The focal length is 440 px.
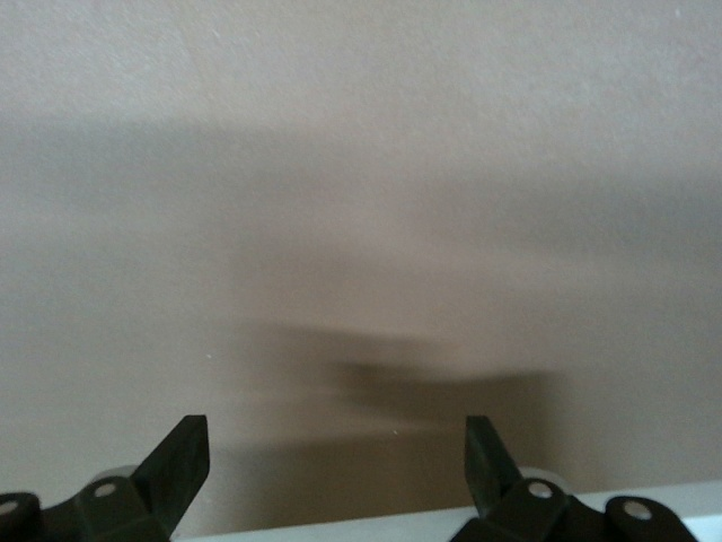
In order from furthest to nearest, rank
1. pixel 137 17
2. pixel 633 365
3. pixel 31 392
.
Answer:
pixel 31 392
pixel 633 365
pixel 137 17

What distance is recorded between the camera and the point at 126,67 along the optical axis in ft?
0.534

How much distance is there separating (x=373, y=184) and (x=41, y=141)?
135mm

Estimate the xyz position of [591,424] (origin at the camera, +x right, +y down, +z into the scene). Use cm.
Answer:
(10.7, 7.0, 20.5)

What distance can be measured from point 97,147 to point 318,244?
9.6 cm

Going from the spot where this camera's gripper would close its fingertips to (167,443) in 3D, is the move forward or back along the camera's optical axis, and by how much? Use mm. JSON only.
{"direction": "back", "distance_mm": 36}

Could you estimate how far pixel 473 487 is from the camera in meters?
0.139

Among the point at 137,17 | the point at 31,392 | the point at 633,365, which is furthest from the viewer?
the point at 31,392

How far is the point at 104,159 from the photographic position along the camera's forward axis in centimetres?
17.5

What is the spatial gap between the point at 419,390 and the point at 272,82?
0.474 feet

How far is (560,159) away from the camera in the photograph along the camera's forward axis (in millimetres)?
166

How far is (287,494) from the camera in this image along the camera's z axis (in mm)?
229

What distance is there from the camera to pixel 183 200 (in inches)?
7.04

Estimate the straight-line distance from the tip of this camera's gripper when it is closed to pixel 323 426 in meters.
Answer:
0.051

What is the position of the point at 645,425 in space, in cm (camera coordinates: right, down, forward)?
(13.2, 7.0, 20.4)

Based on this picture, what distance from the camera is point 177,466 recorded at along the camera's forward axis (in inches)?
4.98

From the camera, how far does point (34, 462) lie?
0.756 feet

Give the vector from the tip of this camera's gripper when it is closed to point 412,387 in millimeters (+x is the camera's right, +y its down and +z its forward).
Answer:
(33, -10, 39)

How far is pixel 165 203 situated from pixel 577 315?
0.180 m

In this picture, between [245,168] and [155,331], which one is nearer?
[245,168]

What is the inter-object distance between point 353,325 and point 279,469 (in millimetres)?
91

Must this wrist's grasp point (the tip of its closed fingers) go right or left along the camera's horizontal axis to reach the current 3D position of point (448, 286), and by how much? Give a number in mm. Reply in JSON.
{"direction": "right", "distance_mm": 46}

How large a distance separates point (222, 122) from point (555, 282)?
149 mm

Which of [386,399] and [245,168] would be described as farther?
[386,399]

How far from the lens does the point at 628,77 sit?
0.509ft

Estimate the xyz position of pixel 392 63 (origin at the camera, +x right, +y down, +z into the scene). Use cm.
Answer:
(1.0, -7.7, 15.8)

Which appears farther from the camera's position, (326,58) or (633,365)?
(633,365)
